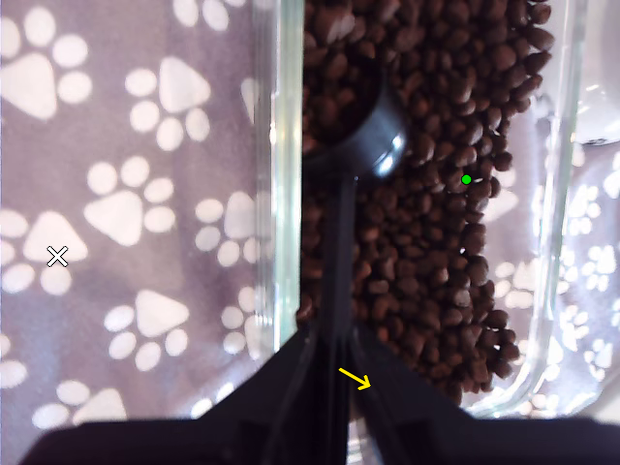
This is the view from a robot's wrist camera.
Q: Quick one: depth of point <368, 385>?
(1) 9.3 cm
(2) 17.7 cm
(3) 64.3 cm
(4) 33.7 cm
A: 1
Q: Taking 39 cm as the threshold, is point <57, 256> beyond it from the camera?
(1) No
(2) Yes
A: 1
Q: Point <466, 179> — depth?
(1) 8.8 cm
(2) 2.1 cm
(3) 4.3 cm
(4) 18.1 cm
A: 4
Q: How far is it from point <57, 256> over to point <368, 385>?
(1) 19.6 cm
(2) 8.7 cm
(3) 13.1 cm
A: 3
